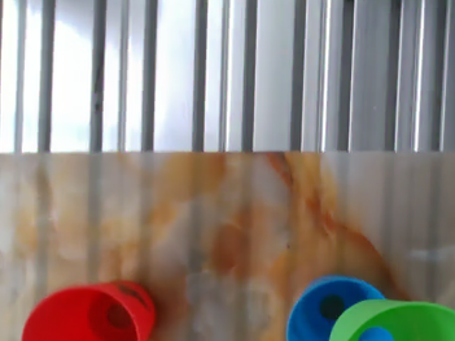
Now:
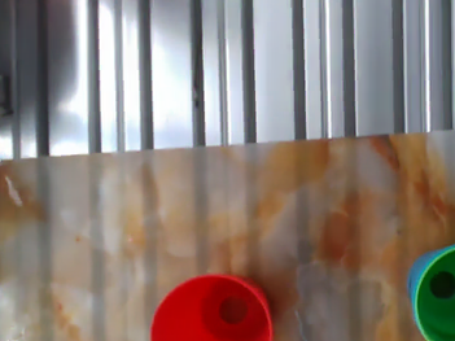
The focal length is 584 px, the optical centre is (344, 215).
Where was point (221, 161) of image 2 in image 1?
[116, 167]
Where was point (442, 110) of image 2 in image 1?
[337, 131]
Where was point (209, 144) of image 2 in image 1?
[105, 150]
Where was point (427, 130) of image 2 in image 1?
[321, 149]
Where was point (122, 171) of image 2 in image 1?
[17, 172]
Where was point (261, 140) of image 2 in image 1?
[158, 148]
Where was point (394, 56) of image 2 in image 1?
[294, 77]
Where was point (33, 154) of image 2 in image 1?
out of view
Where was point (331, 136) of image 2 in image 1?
[228, 149]
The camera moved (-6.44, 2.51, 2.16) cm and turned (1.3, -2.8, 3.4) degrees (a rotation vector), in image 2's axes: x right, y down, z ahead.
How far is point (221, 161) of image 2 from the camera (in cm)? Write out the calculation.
In image 1: (116, 167)
Lens distortion: small
Without the rotation = (116, 167) rotated by (-1.3, 2.8, -3.4) degrees = (147, 194)
Disparity in x = 147 − 221 = -74 px
Pixels from centre = 147 − 344 = -197 px
Depth = (focal length × move right − pixels from centre × move ahead) ÷ disparity = (584 × (-6.44) − (-197) × 2.16) ÷ (-74) = (-3760.96 − (-425.52)) ÷ (-74) = -3335.44 ÷ (-74) = 45.1 cm
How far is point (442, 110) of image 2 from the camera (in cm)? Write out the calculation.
In image 1: (337, 131)
Lens distortion: small
Without the rotation = (337, 131) rotated by (-1.3, 2.8, -3.4) degrees = (361, 144)
Disparity in x = 361 − 442 = -81 px
Pixels from centre = 361 − 344 = 17 px
Depth = (focal length × move right − pixels from centre × move ahead) ÷ disparity = (584 × (-6.44) − 17 × 2.16) ÷ (-81) = (-3760.96 − 36.72) ÷ (-81) = -3797.68 ÷ (-81) = 46.9 cm
